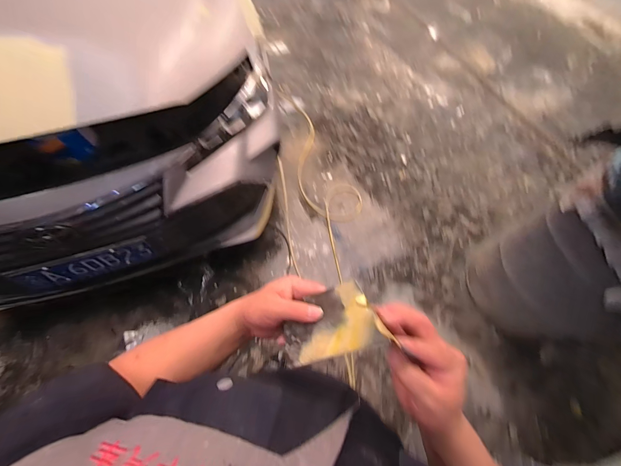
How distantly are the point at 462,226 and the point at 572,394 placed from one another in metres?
1.000

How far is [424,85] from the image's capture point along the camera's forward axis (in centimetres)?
226.3

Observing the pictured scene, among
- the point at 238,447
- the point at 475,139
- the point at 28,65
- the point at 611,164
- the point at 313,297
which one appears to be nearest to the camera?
the point at 238,447

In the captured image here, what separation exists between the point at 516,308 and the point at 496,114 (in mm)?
1555

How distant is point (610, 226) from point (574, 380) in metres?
1.006

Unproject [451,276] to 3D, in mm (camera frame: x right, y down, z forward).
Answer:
(810, 249, 1593)

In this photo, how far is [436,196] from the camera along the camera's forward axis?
5.991 ft

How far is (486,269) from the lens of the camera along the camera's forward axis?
1472mm

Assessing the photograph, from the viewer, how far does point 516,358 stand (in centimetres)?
144.2

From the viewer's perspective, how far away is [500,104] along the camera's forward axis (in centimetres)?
215.2

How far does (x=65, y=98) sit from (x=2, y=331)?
134.0 cm

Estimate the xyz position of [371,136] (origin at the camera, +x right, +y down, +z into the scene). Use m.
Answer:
(0.436, -0.693, 1.999)

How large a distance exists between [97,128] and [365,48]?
2374 mm

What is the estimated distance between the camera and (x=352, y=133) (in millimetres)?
2002

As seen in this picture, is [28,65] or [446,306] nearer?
[28,65]

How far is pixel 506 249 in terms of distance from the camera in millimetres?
1338

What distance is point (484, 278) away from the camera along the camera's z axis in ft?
4.935

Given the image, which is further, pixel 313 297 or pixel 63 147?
pixel 63 147

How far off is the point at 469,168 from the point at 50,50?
212.8cm

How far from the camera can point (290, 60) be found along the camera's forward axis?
2.354 m

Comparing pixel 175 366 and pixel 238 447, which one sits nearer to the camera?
pixel 238 447

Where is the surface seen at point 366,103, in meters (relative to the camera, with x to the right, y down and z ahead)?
(0.434, -1.003, 2.152)

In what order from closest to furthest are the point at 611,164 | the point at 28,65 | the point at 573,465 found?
1. the point at 28,65
2. the point at 611,164
3. the point at 573,465
